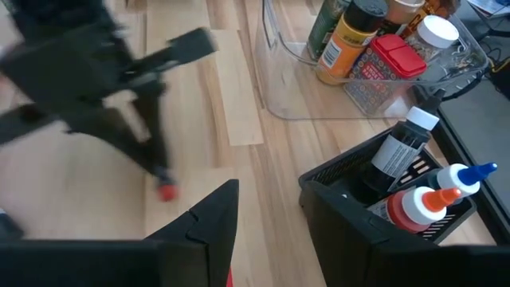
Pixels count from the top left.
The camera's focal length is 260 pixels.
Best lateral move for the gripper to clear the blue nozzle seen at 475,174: left.
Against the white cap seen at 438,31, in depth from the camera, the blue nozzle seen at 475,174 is closer.
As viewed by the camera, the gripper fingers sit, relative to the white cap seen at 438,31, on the left.
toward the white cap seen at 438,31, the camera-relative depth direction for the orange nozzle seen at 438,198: farther
